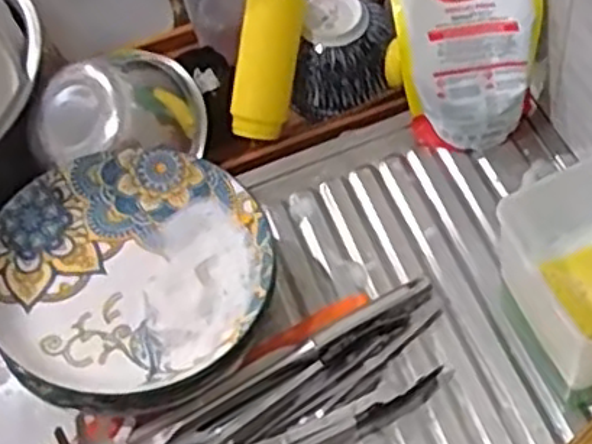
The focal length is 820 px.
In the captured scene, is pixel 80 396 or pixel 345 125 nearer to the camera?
pixel 80 396

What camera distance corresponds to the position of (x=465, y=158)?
2.685 ft

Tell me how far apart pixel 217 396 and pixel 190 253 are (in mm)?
121

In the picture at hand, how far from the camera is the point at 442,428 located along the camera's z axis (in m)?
0.68

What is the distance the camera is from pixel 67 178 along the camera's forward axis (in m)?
0.74

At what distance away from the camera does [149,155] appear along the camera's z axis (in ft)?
2.46

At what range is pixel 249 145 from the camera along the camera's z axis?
87.8 centimetres

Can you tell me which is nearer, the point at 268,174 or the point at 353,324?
the point at 353,324

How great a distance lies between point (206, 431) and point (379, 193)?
274 millimetres

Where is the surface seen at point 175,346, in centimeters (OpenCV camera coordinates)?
(-9.2, 9.7, 68.2)

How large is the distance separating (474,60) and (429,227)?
16.5 centimetres

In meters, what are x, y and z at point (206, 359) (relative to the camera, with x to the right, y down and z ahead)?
(-0.066, 0.104, 0.660)

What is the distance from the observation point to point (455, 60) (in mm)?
746

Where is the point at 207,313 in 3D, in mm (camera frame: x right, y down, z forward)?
(-69, 72, 694)

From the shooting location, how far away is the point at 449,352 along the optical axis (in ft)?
2.32

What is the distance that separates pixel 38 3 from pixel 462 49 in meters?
0.55

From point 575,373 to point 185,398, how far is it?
1.021ft

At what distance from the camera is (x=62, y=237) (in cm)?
73.1

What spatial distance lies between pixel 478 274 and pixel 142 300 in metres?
0.29

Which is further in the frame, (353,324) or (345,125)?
(345,125)

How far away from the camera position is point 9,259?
2.324 feet
